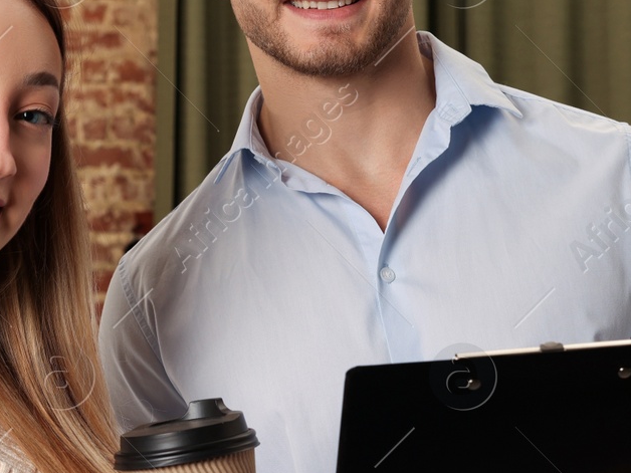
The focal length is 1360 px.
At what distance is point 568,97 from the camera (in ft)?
14.0

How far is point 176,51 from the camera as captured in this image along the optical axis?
12.9 feet

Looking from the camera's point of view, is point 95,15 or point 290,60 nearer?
point 290,60

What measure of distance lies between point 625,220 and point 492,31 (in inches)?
104

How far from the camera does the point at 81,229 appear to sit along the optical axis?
1592mm

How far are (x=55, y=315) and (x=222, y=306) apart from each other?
0.22m

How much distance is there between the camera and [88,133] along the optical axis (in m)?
3.90

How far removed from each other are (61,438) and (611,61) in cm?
319

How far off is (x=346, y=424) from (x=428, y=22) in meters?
3.12

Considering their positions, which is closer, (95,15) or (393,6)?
(393,6)

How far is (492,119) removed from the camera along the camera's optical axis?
5.73ft

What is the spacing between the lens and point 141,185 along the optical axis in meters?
3.95

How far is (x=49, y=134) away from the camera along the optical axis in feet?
4.74

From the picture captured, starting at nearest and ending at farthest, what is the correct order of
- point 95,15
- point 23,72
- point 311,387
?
point 23,72 → point 311,387 → point 95,15

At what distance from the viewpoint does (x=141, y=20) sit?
13.1ft

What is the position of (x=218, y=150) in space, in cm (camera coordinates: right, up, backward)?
(-28, 25, -391)

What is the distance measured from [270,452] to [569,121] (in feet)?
1.87

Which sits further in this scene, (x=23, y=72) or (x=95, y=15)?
(x=95, y=15)

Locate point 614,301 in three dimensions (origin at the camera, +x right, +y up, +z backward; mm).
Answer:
(357, -77, -1646)

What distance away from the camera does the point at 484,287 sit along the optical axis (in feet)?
5.40

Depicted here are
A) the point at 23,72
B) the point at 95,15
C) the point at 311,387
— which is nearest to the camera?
the point at 23,72

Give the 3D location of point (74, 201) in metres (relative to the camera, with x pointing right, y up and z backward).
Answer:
(-0.28, 0.04, -1.58)

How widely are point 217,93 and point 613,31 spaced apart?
1.30 meters
